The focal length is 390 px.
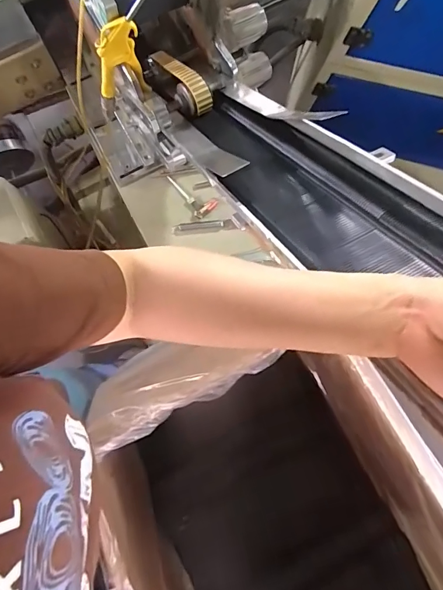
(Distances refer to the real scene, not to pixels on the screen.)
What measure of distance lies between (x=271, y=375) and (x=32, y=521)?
535mm

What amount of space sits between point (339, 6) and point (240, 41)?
349 mm

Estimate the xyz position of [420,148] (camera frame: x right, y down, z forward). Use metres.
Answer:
(0.572, -0.432, 1.138)

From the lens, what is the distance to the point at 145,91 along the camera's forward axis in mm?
572

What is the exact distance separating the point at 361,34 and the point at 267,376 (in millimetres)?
693

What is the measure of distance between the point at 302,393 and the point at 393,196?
0.434 m

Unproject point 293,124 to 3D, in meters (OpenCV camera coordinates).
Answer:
(0.090, -0.216, 0.472)

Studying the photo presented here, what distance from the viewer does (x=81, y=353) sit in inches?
40.75

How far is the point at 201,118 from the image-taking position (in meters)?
0.548

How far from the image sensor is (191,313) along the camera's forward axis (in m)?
0.317

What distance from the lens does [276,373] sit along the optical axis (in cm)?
74.1

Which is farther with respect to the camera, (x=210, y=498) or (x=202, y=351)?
(x=210, y=498)

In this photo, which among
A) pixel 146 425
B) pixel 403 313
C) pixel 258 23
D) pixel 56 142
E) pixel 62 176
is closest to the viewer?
pixel 403 313

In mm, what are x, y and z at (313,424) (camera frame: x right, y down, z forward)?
(148, 202, 751)

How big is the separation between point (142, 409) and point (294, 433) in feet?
1.115

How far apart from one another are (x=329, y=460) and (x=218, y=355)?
0.348m

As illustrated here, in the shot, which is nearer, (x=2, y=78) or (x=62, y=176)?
(x=2, y=78)

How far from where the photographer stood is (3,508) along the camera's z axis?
22.8 centimetres

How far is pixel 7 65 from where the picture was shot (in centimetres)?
63.2

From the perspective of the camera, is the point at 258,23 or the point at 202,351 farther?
the point at 258,23

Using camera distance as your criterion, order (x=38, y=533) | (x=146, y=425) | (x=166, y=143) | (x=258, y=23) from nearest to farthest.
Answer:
(x=38, y=533), (x=146, y=425), (x=166, y=143), (x=258, y=23)

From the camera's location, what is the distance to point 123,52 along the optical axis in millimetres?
507

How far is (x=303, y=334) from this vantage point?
11.76 inches
